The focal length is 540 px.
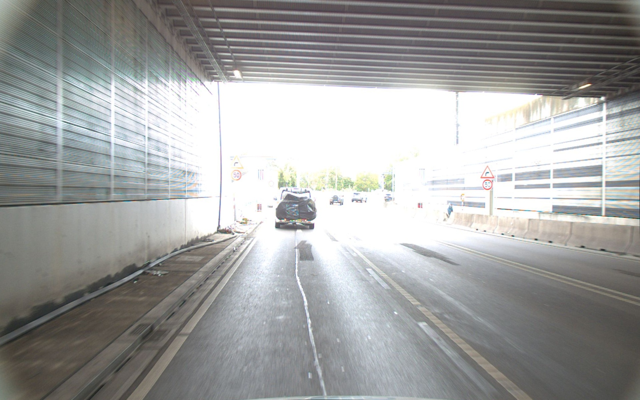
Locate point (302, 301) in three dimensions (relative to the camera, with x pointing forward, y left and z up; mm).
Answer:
(8033, 342, -1484)

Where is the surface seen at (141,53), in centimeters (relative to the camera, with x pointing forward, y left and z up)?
(1039, 354, 264)

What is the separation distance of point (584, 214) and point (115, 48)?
61.3 feet

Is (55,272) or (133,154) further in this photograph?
(133,154)

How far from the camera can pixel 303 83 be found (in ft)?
63.7

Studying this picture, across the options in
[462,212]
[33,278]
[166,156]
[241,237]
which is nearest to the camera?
[33,278]

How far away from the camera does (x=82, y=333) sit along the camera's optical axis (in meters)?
5.78

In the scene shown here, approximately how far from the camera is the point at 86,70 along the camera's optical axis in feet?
25.0

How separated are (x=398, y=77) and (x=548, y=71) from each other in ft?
15.5

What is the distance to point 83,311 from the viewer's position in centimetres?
679

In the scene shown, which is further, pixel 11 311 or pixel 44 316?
pixel 44 316

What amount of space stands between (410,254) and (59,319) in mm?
10062

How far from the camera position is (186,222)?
14.5m

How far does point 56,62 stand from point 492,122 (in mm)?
28399

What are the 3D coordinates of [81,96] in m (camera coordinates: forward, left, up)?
(7.43, 3.37, 1.31)

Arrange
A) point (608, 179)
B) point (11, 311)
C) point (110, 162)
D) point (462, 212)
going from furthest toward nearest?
1. point (462, 212)
2. point (608, 179)
3. point (110, 162)
4. point (11, 311)

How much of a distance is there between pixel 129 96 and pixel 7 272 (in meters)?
4.68

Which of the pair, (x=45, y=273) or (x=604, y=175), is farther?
(x=604, y=175)

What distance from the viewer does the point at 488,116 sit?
3230 cm

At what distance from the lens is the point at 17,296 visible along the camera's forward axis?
5.73 metres

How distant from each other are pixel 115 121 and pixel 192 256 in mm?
4718

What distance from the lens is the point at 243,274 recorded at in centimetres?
1060

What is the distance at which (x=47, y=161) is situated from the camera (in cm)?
640
